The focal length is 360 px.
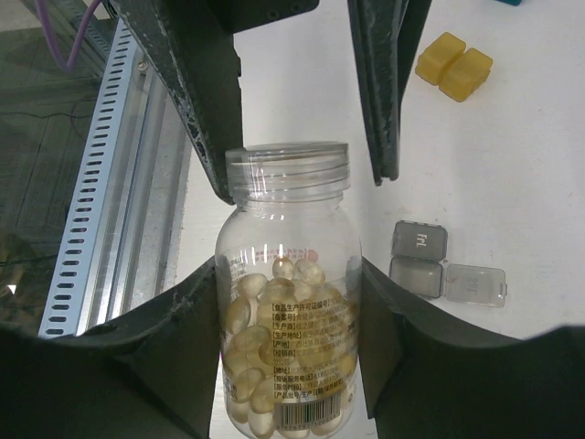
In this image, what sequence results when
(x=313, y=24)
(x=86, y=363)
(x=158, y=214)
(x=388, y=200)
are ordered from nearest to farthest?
(x=86, y=363) → (x=388, y=200) → (x=158, y=214) → (x=313, y=24)

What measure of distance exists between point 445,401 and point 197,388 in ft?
0.220

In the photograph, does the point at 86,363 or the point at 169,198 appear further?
the point at 169,198

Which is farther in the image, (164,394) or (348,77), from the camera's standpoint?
(348,77)

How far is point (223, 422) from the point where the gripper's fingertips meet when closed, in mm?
191

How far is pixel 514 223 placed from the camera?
28.8cm

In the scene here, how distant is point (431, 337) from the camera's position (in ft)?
0.222

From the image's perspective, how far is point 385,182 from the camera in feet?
1.040

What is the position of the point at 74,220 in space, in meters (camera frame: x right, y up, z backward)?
(-0.224, 0.001, -0.360)

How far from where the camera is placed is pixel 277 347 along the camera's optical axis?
10.6 cm

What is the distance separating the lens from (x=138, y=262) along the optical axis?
0.333m

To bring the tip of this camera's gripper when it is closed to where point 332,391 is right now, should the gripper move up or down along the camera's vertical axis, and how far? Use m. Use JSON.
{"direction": "down", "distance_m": 0.037}

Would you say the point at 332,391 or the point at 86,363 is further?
the point at 332,391

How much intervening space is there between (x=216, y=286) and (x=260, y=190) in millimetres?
39

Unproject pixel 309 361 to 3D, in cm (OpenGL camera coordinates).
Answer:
(0.5, -4.2, -10.7)

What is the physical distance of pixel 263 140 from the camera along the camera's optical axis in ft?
1.153

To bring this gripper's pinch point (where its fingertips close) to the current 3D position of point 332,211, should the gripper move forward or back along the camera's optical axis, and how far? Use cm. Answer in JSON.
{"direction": "back", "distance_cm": 3.7}

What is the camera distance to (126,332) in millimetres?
73

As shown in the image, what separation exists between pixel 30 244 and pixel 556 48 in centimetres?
139.5

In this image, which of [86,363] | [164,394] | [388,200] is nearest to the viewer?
[86,363]

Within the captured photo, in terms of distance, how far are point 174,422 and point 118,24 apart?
0.515m

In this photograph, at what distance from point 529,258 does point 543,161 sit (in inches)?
3.47

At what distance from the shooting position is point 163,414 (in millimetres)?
74

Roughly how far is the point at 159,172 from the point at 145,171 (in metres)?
0.016

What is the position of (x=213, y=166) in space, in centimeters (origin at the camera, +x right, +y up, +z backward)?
(-2.6, 1.8, -11.7)

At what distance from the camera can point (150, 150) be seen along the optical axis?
37.4 cm

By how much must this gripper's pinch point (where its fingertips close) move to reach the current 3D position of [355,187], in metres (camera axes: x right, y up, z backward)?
(0.056, 0.048, -0.170)
